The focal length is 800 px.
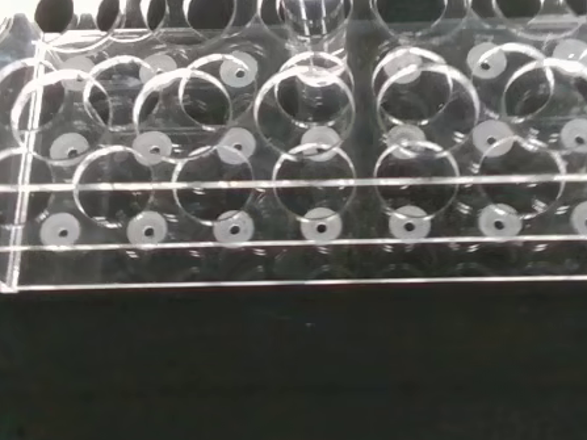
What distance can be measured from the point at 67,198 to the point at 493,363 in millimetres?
123

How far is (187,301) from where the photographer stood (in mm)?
218

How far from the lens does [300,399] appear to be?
0.207 meters

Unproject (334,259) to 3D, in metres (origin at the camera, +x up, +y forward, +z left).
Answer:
(-0.011, 0.216, -0.011)

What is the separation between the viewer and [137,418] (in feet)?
0.683

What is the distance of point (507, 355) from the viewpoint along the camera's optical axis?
0.677 ft

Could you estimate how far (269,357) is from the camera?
211 millimetres

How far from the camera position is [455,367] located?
0.677 feet

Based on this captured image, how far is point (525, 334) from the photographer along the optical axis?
20.8cm

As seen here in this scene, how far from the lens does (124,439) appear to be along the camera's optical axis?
20.7 centimetres

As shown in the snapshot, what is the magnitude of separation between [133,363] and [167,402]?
0.014 m

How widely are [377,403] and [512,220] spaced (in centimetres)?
6.0

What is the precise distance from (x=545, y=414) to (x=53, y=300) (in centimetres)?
13.3

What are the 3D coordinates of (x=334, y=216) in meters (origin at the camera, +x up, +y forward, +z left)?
(0.001, 0.218, -0.011)

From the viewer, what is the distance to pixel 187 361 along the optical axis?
0.212 m

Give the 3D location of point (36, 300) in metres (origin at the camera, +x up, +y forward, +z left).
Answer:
(-0.022, 0.221, 0.070)

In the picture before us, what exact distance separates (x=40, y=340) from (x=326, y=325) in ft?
0.252

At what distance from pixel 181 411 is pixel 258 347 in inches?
1.00
